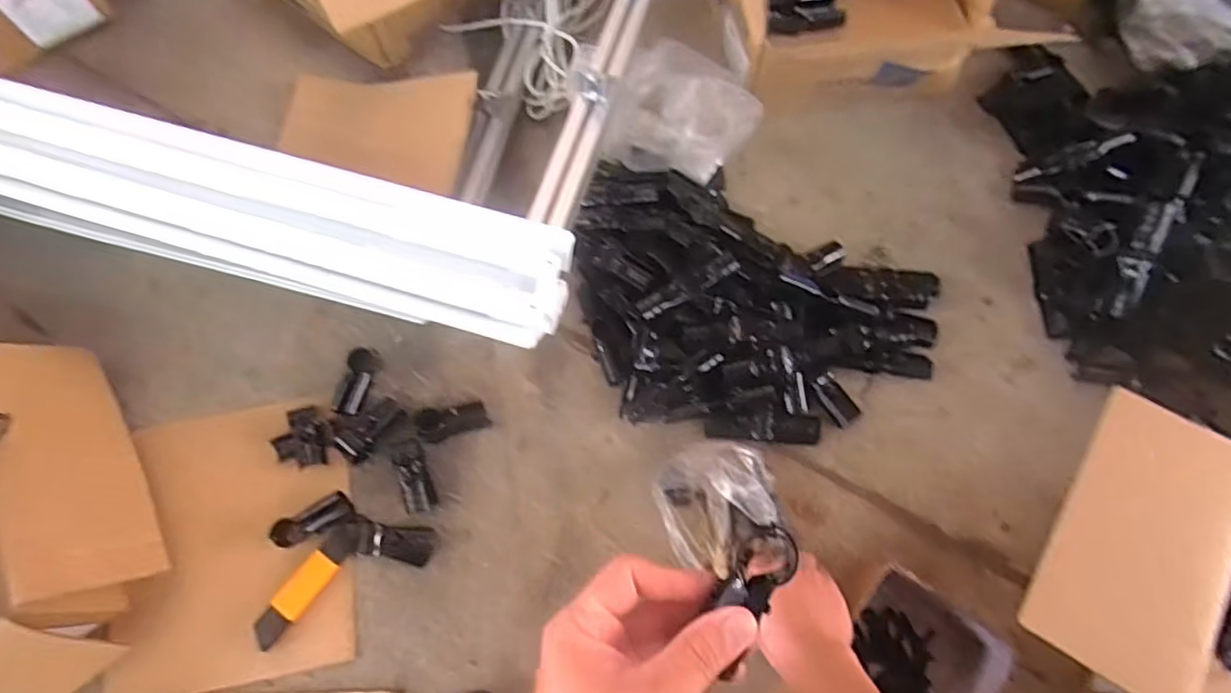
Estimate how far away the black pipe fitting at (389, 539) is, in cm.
67.0
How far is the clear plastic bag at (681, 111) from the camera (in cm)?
82.0
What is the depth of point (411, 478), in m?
0.68
